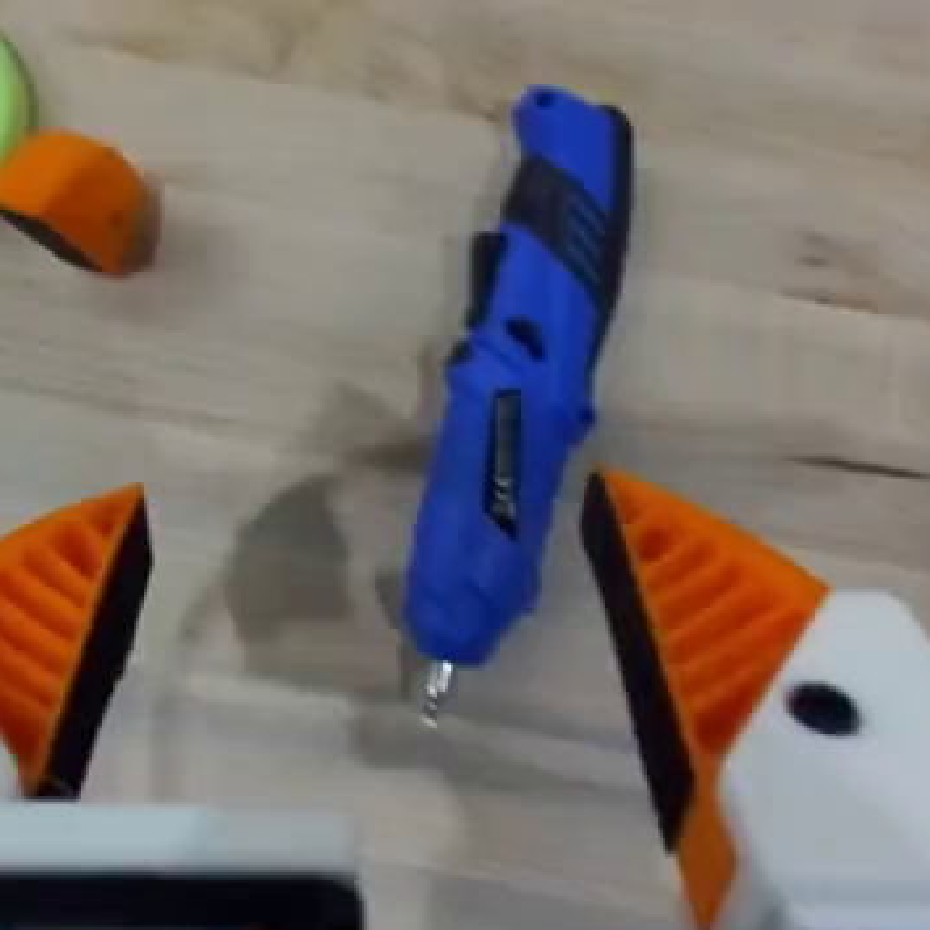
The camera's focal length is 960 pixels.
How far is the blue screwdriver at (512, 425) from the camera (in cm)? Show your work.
True size ≈ 20.1 cm
Edge pixels: (465, 667), (578, 99)
Size in the image = √((578 - 465)² + (667 - 99)²) = 579 px
Depth = focal length × true size / size in the image = 960 × 20.1 / 579 = 33.3 cm
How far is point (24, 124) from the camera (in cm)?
36.4
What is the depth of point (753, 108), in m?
0.37
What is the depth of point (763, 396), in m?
0.36
